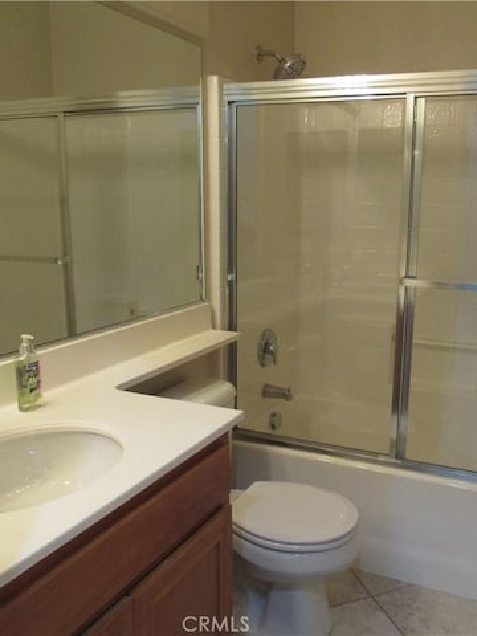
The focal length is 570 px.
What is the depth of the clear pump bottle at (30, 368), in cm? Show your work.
Edge pixels: (25, 333), (30, 410)
Actual span ≈ 19.3 cm
Span in pixels = √((30 - 25)² + (410 - 333)²) = 77 px
Depth = focal length × actual span / span in pixels = 570 × 19.3 / 77 = 142.9 cm
